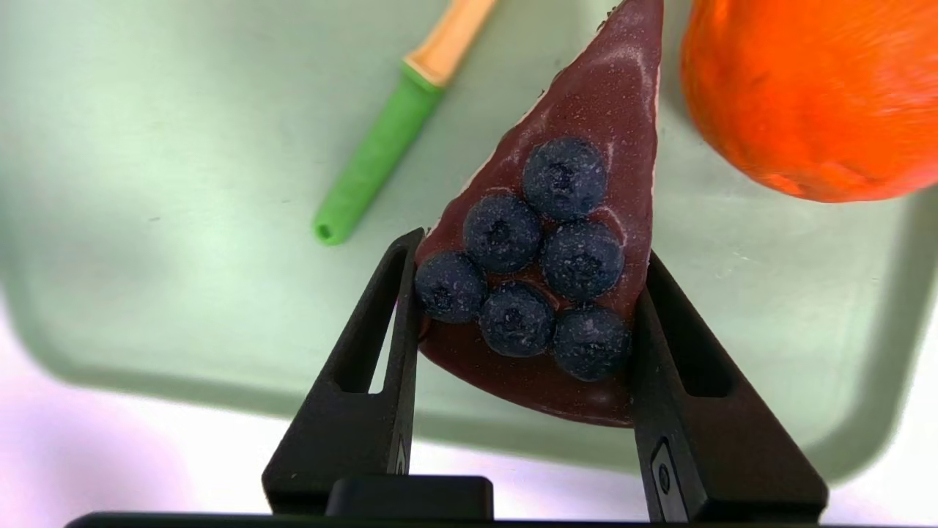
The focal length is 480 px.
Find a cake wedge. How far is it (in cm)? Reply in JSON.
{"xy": [558, 279], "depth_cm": 10.4}
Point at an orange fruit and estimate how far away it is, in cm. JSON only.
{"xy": [814, 95], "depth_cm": 8.6}
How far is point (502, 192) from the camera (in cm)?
11.1
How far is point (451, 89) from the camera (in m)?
0.166
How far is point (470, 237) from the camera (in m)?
0.108
